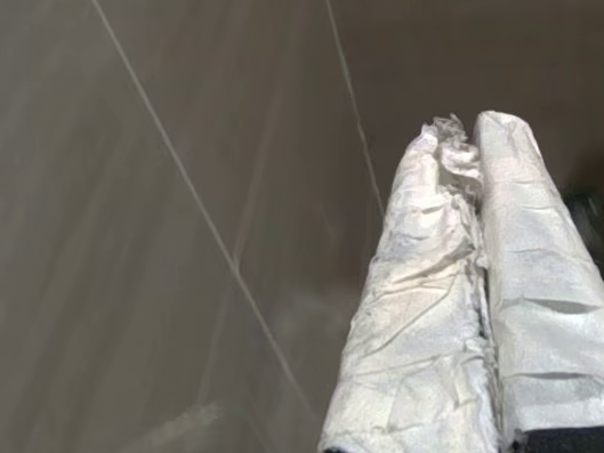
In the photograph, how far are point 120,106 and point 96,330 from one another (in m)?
0.105

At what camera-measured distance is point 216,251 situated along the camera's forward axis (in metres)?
0.465

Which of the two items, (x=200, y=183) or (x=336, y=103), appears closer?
(x=200, y=183)

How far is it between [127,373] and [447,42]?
1.710ft

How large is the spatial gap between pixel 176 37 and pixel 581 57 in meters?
0.478

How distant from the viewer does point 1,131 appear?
0.274 metres

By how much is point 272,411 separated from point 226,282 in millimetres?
124

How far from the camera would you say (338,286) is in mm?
760

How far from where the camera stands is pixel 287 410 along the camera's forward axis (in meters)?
0.587

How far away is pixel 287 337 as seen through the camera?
59.6cm

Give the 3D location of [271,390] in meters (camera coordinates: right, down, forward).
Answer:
(-0.020, 0.118, 0.553)

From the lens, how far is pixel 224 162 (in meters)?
0.485

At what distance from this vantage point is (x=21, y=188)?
28.3 centimetres

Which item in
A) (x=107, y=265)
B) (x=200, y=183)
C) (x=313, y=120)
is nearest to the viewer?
(x=107, y=265)

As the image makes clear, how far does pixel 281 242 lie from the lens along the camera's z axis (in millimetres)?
589

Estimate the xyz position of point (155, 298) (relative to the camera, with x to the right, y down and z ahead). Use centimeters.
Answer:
(-7.0, 3.5, 38.3)

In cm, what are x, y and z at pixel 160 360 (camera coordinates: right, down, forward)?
(-6.8, 6.6, 38.4)

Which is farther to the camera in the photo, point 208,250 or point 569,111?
point 569,111

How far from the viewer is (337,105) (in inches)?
30.20

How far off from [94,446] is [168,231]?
0.398 feet

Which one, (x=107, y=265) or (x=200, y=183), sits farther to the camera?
(x=200, y=183)

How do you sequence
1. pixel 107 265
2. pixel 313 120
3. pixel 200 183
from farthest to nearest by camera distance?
pixel 313 120
pixel 200 183
pixel 107 265

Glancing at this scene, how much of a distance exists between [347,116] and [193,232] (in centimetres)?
40.7
